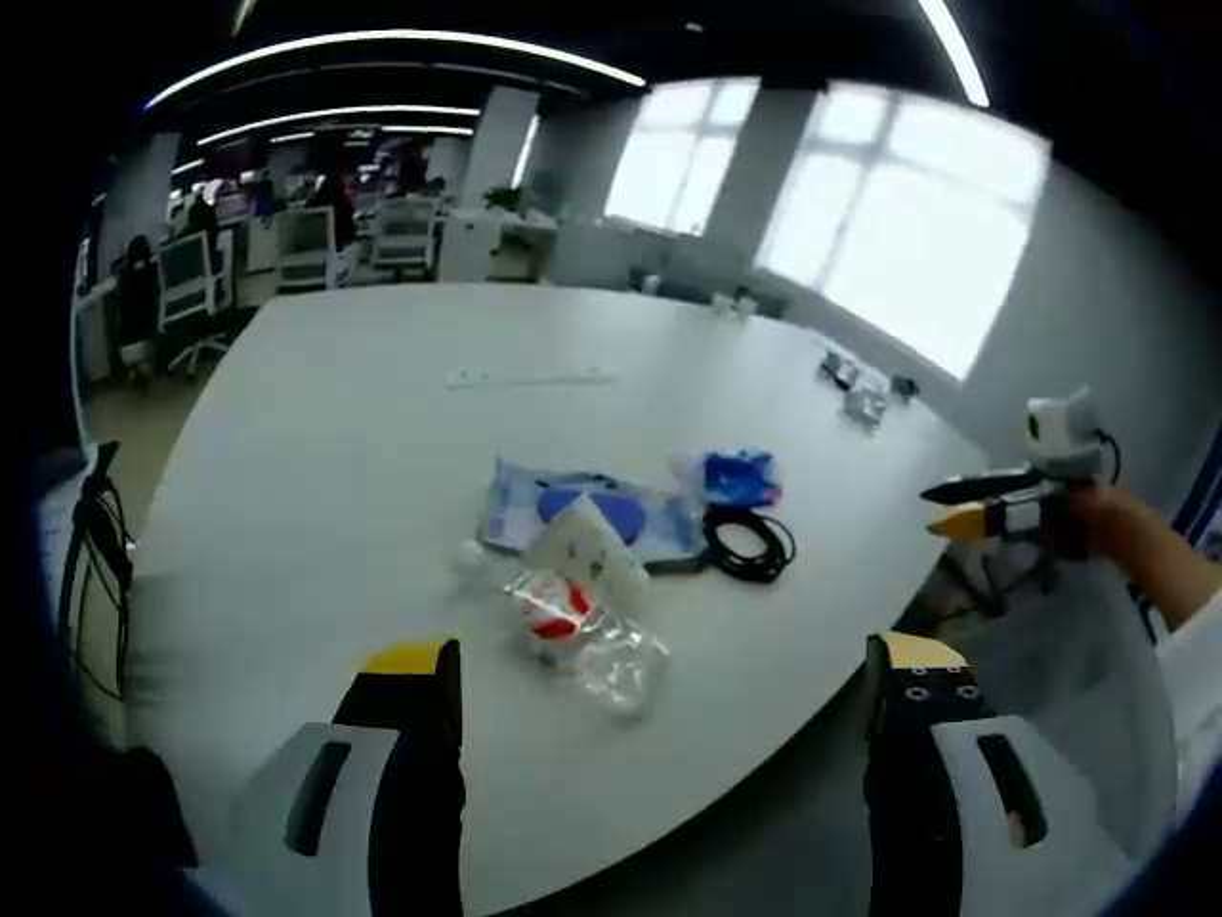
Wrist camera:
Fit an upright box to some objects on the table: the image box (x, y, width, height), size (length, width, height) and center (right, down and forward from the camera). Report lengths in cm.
- clear plastic bag: [504, 571, 164, 147], [11.9, 4.6, 5.6], [-2.2, 13.1, 25.9] cm

